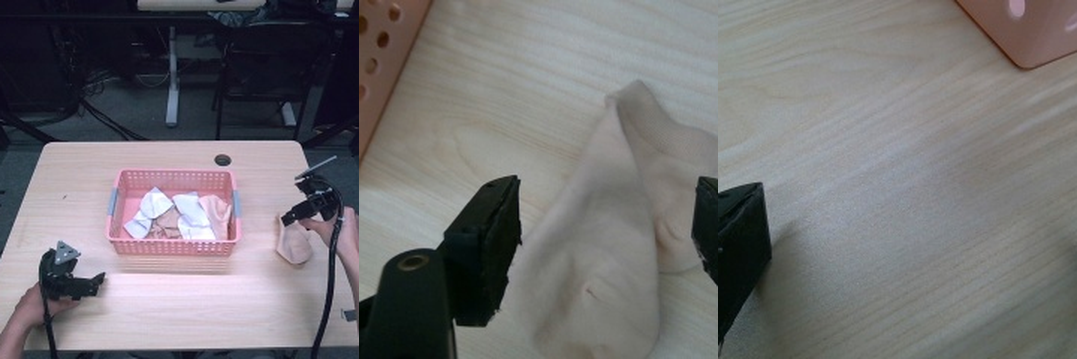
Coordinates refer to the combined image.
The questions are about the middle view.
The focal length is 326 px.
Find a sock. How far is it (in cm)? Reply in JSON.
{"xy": [613, 298], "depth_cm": 17.1}
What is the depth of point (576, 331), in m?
0.17
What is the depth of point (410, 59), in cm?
18.9
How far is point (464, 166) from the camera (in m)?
0.18
